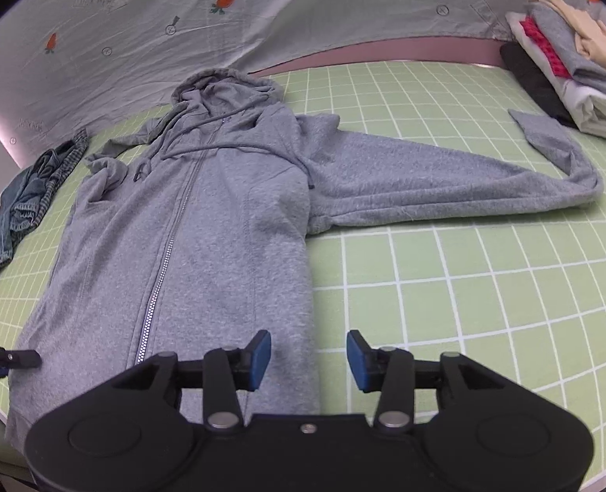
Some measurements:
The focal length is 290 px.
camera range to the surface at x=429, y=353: 7 inches
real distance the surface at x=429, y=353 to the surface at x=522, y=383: 3 inches
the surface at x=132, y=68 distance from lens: 20 inches
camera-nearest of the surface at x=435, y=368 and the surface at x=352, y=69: the surface at x=435, y=368
